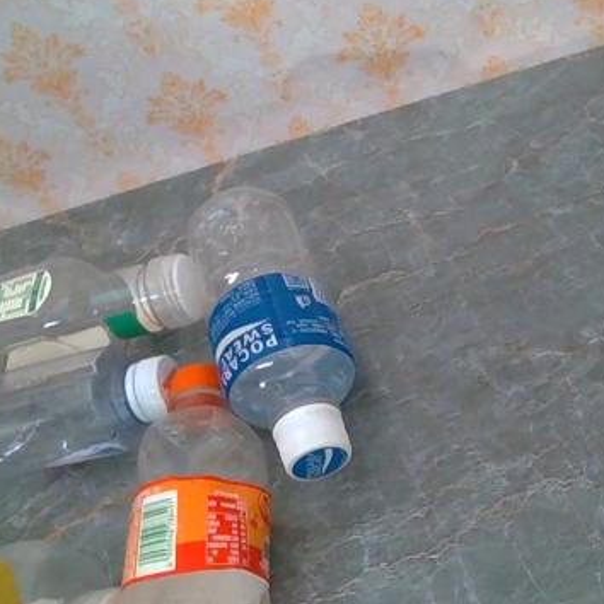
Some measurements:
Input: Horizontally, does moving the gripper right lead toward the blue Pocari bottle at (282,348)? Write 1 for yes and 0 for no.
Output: 0
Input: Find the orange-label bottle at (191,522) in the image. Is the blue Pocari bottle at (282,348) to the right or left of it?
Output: right
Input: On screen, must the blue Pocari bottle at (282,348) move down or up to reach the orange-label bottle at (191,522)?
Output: down
